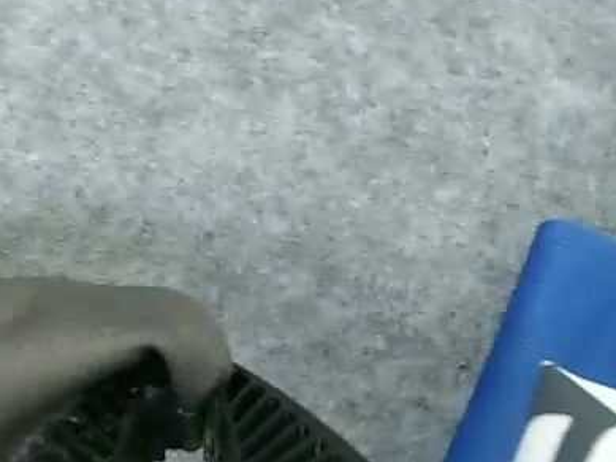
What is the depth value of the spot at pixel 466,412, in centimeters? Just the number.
15.0
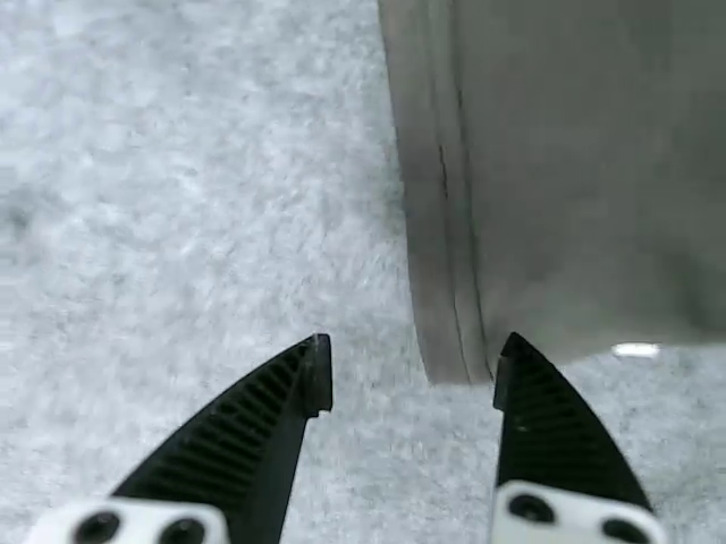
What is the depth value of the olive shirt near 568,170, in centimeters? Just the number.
14.1
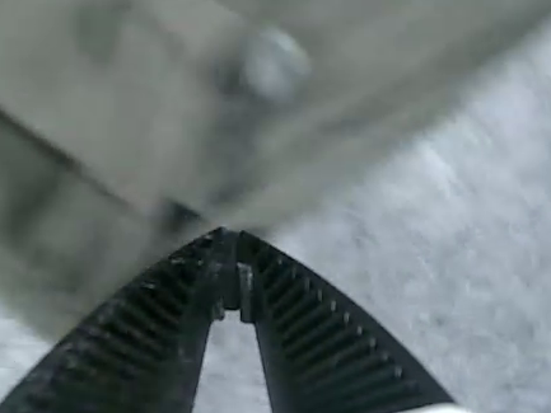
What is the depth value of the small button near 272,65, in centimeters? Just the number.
14.4
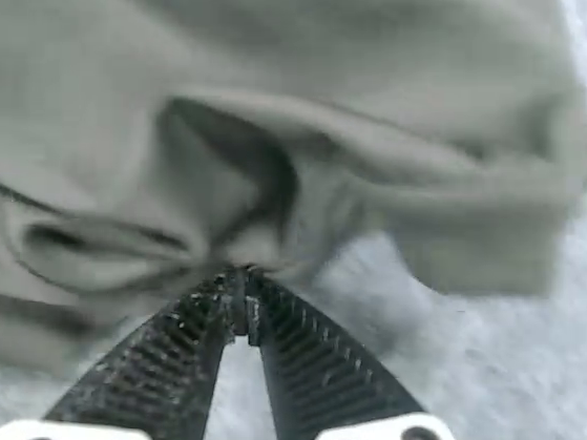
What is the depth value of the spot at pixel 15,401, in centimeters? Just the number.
14.5
